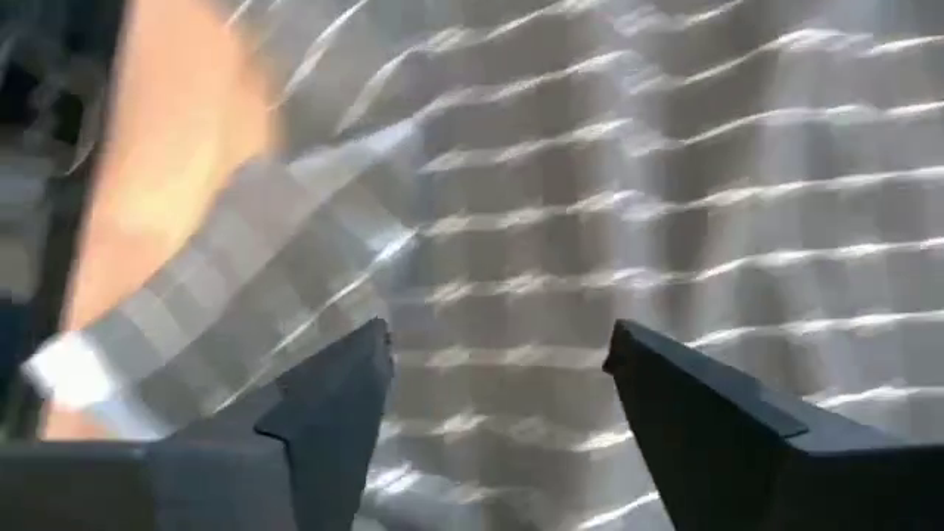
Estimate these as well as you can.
Where's the cloth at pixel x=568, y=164 relative to the claw, left or right? Tell me briefly.
=> Right, no doubt.
How far must you still advance to be level with the cloth? Give it in mm. A rough figure will do. Tell me briefly.
=> 124 millimetres forward.
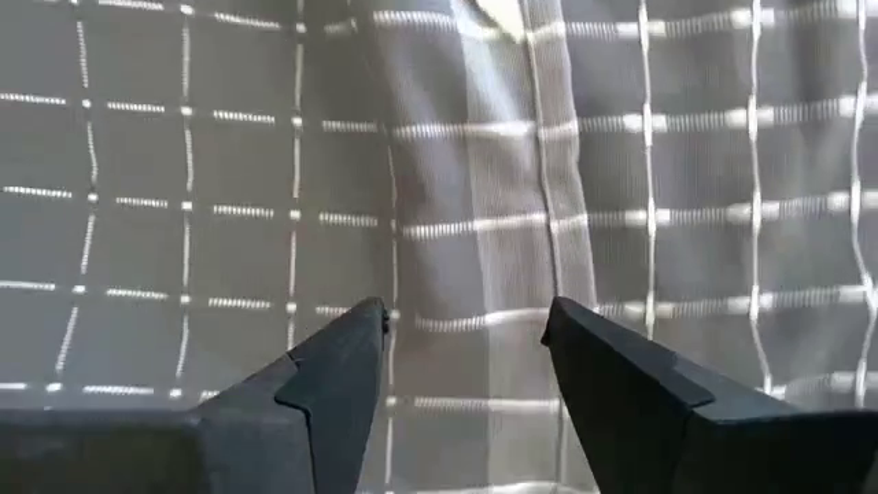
Where's the cloth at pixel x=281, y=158 relative to the claw, left or right? Tell me briefly.
=> Left, no doubt.
How far must you still advance to be level with the cloth? Give it in mm. A rough figure will do. Tell me briefly.
=> 60 millimetres forward.
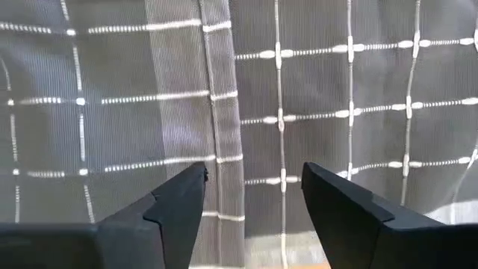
How far must you still advance to be level with the cloth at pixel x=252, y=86? Give it in mm. A rough figure will do. Tell me briefly.
=> 41 millimetres forward.
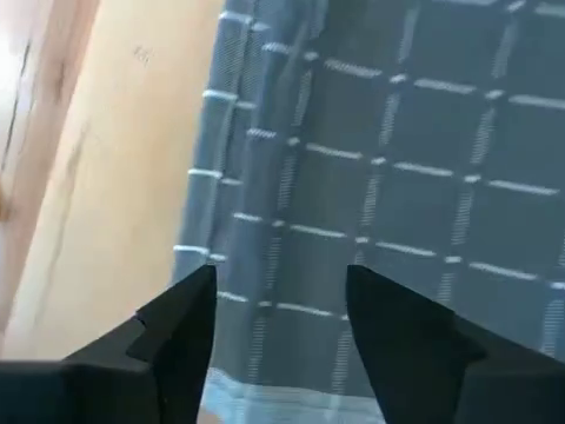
How far must you still advance to be level with the cloth at pixel x=410, y=143? Give it in mm. A rough figure will do. Tell me briefly.
=> 53 millimetres forward.
